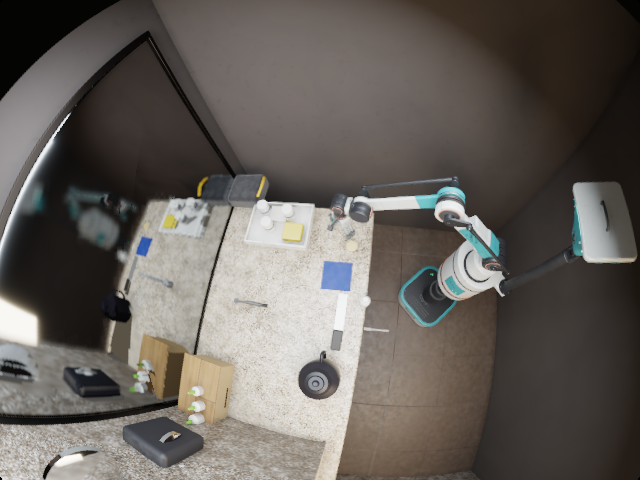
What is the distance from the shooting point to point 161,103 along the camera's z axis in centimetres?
87.4

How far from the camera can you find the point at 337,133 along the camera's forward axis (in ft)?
4.68

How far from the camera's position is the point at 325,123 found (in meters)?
1.36

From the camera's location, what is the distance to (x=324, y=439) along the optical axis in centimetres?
105.3

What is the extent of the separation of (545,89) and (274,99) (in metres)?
1.56

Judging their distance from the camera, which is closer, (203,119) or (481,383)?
(203,119)

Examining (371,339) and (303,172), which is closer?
(303,172)

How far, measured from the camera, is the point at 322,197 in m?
2.18

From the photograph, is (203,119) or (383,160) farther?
(383,160)

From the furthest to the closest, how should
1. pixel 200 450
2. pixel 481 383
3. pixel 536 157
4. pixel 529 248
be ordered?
pixel 481 383
pixel 529 248
pixel 536 157
pixel 200 450

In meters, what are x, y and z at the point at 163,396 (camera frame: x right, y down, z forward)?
(-0.920, 0.920, 0.986)

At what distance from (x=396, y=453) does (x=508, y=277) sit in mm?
2000

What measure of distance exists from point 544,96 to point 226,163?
207.4cm

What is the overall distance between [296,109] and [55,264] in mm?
1429

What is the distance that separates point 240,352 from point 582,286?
224.7cm

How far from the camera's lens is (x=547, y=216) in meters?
1.28

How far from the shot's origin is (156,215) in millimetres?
1004

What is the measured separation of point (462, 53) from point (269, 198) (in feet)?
6.66

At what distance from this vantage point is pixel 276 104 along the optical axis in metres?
1.26

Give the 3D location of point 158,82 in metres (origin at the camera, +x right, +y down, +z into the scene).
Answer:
(-0.792, -0.772, 0.807)

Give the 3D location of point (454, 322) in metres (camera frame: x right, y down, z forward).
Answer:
(1.298, 0.796, 1.972)

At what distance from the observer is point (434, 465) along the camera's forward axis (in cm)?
139.9

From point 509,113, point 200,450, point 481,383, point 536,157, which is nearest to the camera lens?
point 200,450
